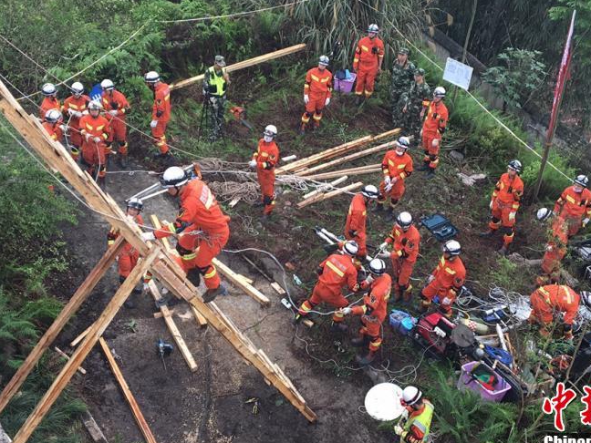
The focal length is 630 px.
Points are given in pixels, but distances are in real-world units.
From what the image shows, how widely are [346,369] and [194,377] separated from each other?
7.71 ft

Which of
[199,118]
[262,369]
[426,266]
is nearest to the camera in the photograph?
[262,369]

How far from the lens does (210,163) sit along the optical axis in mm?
13181

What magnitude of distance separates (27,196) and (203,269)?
311cm

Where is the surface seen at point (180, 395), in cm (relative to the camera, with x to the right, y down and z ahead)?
(-169, 254, 912)

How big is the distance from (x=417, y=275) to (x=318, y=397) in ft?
11.3

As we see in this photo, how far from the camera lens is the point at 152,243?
23.0ft

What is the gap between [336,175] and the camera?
44.5ft

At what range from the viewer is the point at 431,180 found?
14.0 metres

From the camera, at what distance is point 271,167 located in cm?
1166

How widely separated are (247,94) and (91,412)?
9.33 metres

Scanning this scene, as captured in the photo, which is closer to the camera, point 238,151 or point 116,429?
point 116,429

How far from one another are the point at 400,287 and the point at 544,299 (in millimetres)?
2390

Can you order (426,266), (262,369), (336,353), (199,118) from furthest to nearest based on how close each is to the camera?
(199,118)
(426,266)
(336,353)
(262,369)

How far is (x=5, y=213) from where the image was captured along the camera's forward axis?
9.33 m

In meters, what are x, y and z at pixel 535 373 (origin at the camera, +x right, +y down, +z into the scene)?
(3.30, 2.09, 8.73)

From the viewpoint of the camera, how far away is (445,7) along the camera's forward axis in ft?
63.1

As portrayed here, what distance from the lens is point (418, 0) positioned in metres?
17.4

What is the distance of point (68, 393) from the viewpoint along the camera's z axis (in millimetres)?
8588

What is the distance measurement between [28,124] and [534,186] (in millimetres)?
10666

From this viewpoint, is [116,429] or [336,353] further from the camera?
[336,353]

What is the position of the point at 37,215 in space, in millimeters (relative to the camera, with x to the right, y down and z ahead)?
(-4012, -92, 9655)

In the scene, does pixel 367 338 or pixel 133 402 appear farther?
pixel 367 338
